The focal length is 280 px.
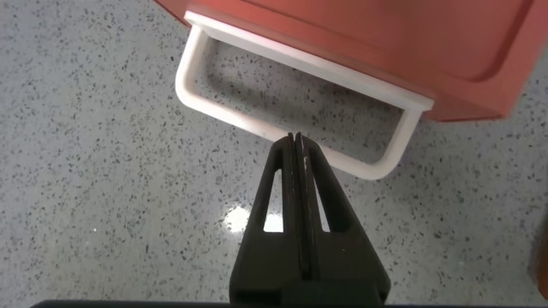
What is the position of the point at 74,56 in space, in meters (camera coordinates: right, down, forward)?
(-0.171, -0.087, 0.238)

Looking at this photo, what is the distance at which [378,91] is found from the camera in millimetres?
154

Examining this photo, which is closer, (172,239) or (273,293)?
(273,293)

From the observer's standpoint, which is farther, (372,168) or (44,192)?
(44,192)

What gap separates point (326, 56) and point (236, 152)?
109mm

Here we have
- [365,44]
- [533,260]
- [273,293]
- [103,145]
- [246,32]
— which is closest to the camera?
[273,293]

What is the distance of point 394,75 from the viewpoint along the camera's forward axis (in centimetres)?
12.9

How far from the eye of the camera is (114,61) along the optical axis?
0.764 feet

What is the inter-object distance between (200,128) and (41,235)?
0.617ft

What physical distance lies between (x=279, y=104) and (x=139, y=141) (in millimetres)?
122

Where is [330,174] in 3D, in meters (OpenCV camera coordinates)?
(0.021, 0.006, 0.099)

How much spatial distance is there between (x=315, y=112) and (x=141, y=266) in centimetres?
20.0

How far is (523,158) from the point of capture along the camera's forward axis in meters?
0.191

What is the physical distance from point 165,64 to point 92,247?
17.7 cm

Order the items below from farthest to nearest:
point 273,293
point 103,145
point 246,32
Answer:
1. point 103,145
2. point 246,32
3. point 273,293

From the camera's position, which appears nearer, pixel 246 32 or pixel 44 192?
pixel 246 32

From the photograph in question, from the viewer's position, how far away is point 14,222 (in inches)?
10.28

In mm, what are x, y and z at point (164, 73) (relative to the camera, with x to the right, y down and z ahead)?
(-88, -69, 227)

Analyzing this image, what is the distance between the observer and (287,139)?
117 millimetres

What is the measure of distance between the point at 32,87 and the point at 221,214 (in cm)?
20.6

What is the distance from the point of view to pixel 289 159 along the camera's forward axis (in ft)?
0.349

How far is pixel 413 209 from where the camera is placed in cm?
20.5

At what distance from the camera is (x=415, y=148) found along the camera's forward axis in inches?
7.93
